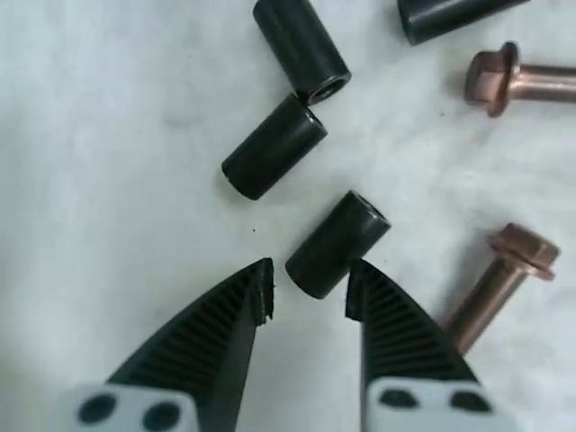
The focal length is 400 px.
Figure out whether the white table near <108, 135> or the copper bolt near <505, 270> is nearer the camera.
the copper bolt
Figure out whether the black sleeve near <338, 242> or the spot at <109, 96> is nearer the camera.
the black sleeve near <338, 242>
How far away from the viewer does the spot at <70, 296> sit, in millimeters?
about 170 millimeters
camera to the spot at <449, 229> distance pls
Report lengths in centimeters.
about 12.8 centimeters
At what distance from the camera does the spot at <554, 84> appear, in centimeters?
about 10.7 centimeters
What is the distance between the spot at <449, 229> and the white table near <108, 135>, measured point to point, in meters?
about 0.130 meters
